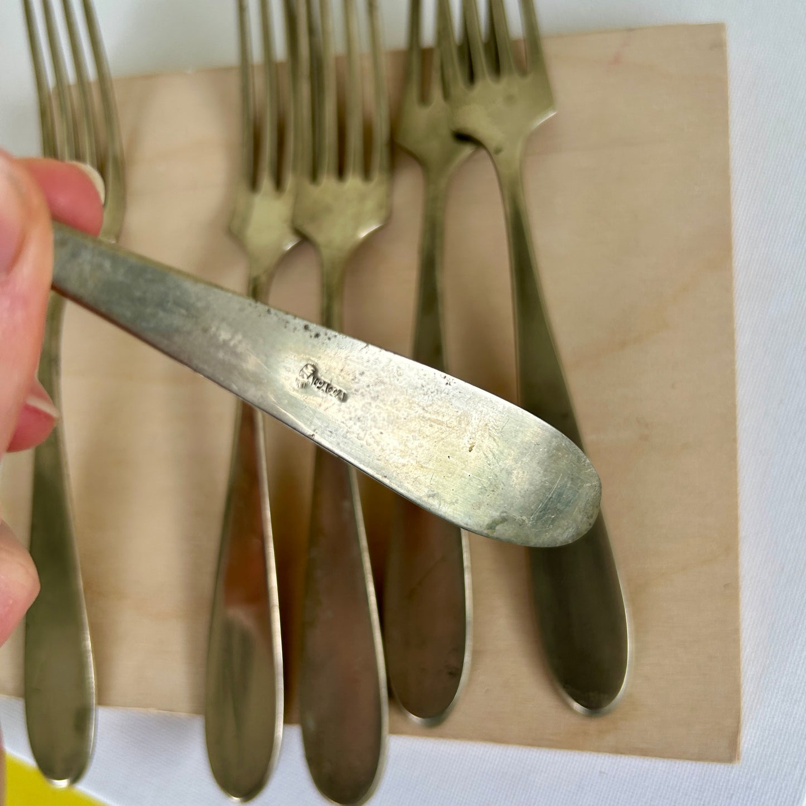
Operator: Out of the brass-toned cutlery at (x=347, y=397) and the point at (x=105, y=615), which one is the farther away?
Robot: point at (x=105, y=615)
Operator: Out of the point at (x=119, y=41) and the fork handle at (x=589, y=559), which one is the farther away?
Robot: point at (x=119, y=41)
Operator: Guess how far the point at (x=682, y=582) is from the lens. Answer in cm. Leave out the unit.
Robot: 21.6
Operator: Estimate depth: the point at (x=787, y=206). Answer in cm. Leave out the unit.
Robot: 24.5
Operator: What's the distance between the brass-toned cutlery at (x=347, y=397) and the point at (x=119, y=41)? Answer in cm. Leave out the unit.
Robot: 19.5
